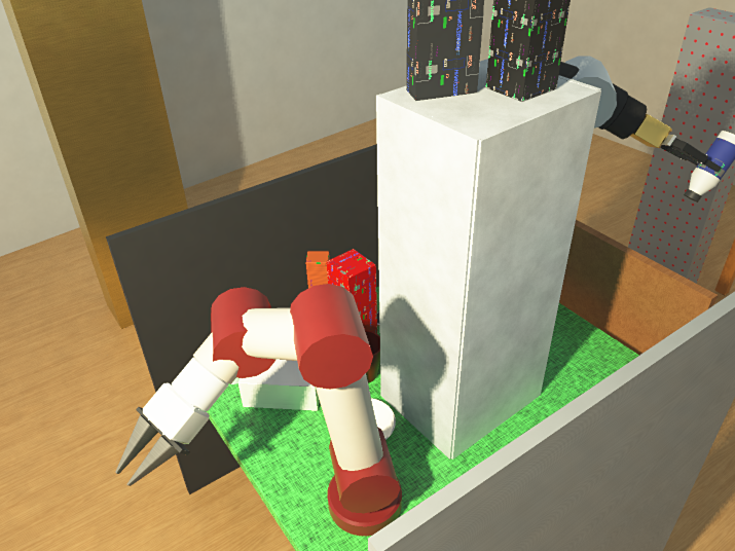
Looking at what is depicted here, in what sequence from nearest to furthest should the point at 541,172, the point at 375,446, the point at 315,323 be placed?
the point at 315,323 → the point at 541,172 → the point at 375,446

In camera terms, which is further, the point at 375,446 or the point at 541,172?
the point at 375,446

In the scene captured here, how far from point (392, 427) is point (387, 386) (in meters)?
0.083

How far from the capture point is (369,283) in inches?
49.69

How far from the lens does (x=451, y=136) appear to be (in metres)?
0.792

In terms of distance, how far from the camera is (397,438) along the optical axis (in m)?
1.168

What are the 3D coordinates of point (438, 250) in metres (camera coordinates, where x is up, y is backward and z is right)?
(0.036, -0.909, 0.101)

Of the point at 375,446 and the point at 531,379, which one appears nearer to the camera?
the point at 375,446

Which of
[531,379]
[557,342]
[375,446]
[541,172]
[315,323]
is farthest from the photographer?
[557,342]

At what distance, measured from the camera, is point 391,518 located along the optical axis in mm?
1013

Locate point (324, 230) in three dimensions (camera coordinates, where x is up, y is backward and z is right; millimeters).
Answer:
(127, -1811, -123)

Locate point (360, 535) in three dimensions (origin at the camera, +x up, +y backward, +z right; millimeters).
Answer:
(-408, -1012, -11)

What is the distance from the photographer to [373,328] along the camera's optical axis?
4.400ft

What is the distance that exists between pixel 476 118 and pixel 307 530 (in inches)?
26.99

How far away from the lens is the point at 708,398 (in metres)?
1.085

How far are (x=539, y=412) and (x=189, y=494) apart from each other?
1284 millimetres

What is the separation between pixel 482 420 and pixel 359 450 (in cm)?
29.9

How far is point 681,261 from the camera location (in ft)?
8.706

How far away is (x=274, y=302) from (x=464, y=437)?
0.865 meters

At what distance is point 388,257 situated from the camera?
1.025m

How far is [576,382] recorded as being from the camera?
1.265m

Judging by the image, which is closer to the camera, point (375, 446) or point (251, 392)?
point (375, 446)

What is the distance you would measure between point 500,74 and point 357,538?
0.729 meters
